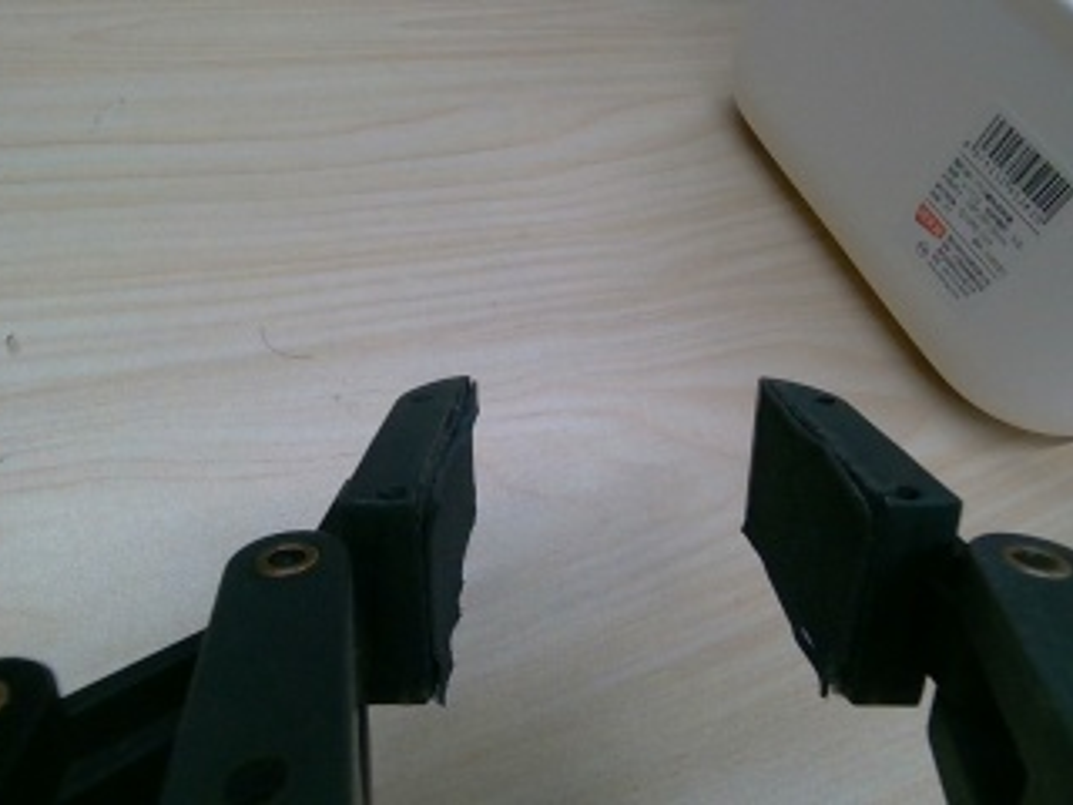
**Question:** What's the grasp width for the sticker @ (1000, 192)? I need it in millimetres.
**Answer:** 33 mm

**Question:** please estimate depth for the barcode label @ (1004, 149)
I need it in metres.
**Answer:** 0.150 m

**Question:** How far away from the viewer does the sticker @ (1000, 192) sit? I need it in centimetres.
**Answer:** 15.3 cm

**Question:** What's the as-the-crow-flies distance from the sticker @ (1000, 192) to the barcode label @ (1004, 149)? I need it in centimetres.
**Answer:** 0.9 cm

